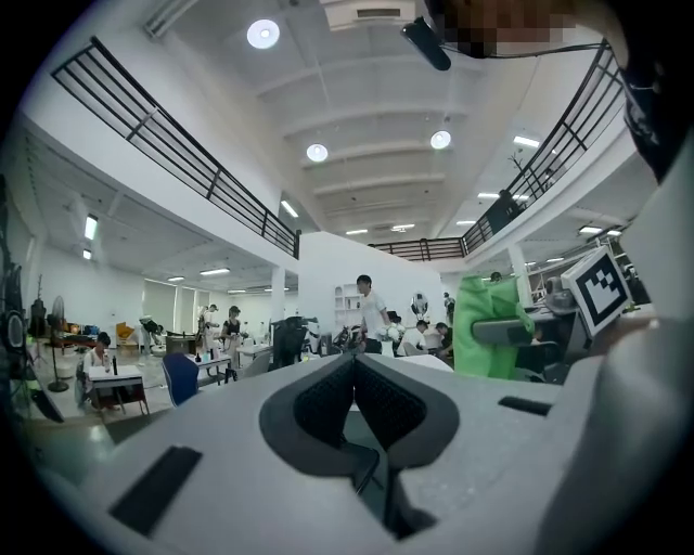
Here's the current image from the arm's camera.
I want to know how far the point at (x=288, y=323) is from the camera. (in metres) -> ~1.87 m
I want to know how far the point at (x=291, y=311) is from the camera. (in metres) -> ~6.36 m
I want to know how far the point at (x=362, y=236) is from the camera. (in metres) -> ~8.64 m
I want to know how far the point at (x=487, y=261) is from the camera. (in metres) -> ~4.20 m
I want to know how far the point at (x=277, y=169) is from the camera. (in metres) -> ~3.69 m
